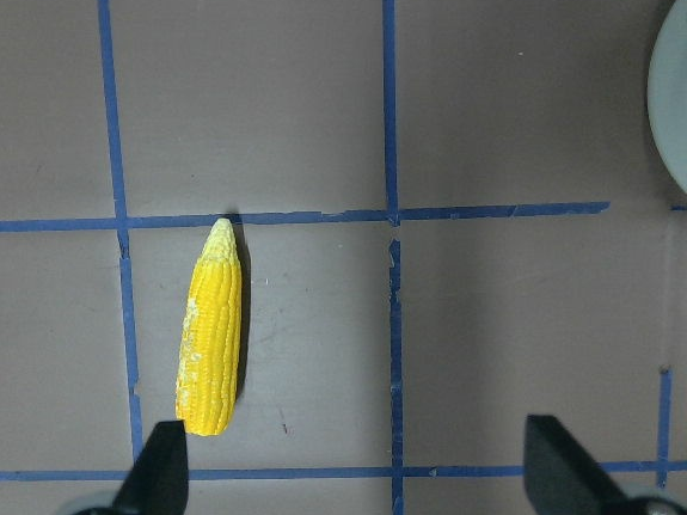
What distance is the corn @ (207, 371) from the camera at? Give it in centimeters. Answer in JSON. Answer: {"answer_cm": 46}
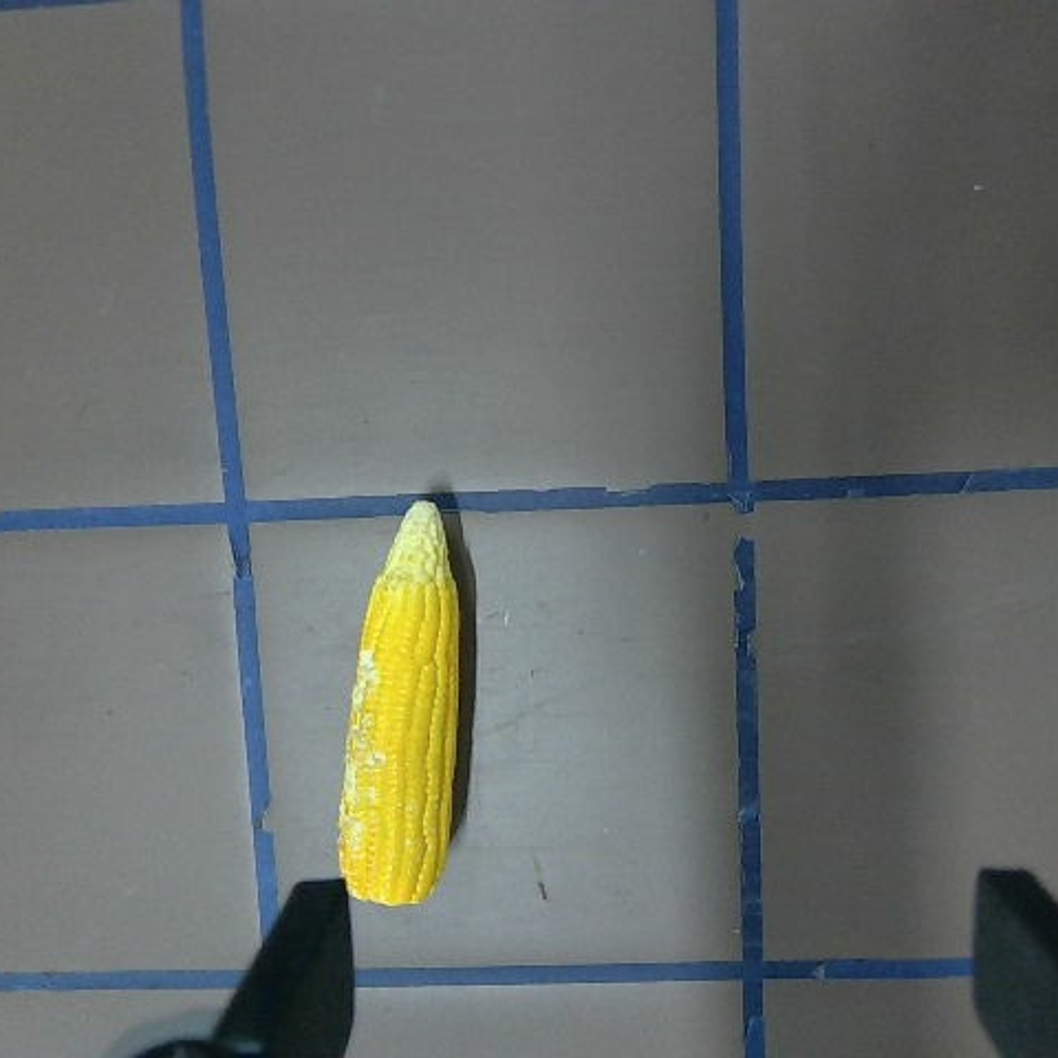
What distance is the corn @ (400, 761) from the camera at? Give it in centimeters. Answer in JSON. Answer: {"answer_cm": 45}
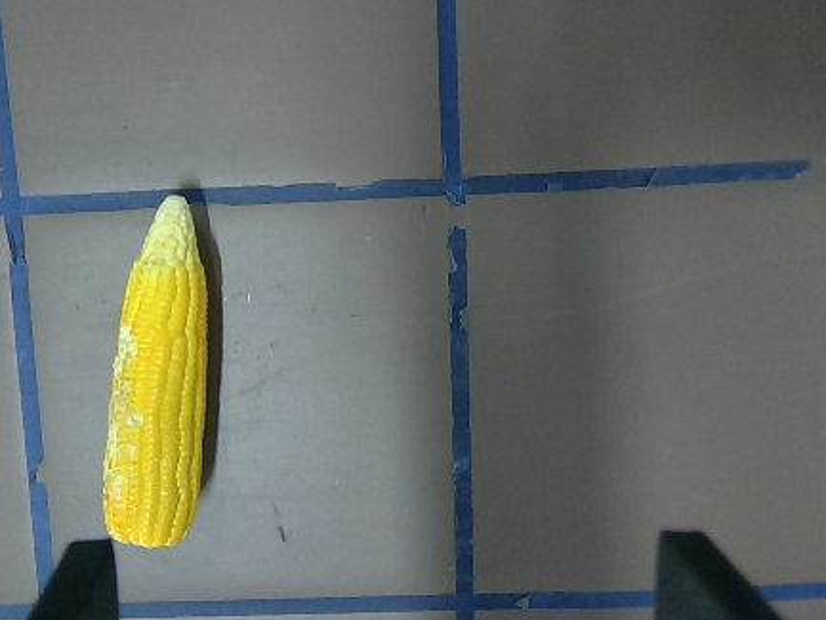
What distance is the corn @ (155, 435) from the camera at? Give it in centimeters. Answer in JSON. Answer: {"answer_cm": 45}
